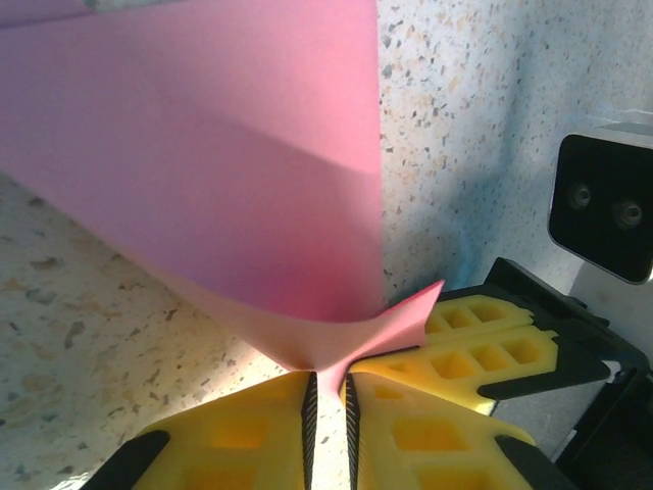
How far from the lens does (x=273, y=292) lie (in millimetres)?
92

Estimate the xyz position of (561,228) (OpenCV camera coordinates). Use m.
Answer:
(0.085, -0.006, 0.143)

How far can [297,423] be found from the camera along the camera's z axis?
67 millimetres

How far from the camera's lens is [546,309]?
146 mm

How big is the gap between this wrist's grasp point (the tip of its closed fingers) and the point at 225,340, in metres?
0.027

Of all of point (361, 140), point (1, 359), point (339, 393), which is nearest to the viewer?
point (1, 359)

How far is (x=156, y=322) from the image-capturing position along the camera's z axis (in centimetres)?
7.8

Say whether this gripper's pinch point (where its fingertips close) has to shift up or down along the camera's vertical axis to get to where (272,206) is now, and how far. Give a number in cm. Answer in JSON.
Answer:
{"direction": "up", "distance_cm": 4.2}

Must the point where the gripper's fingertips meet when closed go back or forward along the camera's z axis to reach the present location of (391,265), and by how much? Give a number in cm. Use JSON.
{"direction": "forward", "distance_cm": 4.4}

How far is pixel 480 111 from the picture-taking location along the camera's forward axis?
0.146 m

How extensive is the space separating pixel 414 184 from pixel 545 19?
0.319 ft

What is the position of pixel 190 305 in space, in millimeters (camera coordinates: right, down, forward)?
(-28, 13, 83)

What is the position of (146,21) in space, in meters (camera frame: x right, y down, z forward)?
(-0.027, -0.033, 0.059)

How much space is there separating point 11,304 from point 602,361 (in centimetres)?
13.9

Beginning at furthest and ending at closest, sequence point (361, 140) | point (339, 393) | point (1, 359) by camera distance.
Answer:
point (339, 393)
point (361, 140)
point (1, 359)

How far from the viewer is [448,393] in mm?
102

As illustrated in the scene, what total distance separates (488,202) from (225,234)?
5.51 inches

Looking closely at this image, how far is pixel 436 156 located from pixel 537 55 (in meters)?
0.078

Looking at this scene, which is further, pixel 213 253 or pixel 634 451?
pixel 634 451

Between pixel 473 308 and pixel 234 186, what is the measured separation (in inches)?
3.98

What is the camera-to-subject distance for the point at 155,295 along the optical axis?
76 millimetres

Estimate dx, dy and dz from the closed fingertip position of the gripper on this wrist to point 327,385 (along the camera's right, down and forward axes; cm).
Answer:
(-0.1, 0.7, 2.3)

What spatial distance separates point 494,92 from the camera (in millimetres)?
148

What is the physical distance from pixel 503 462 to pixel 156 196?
0.219 ft

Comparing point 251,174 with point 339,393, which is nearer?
point 251,174

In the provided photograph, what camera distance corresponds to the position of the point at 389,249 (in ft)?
0.434

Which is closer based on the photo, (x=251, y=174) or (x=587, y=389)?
(x=251, y=174)
